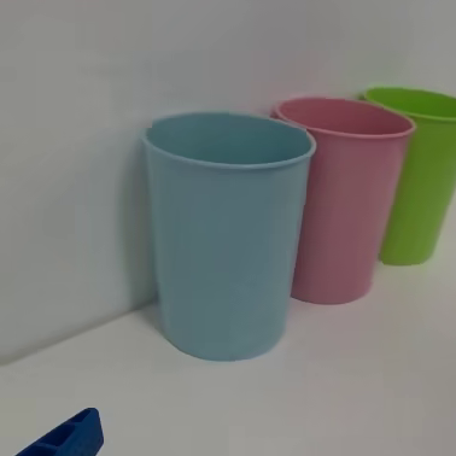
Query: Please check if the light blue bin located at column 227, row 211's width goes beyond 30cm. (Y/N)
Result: N
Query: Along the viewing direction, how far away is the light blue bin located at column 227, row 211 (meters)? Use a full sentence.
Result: From the lens, the light blue bin located at column 227, row 211 is about 0.411m away.
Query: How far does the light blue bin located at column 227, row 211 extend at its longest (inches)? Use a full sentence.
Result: At its longest, the light blue bin located at column 227, row 211 measures roughly 10.4in.
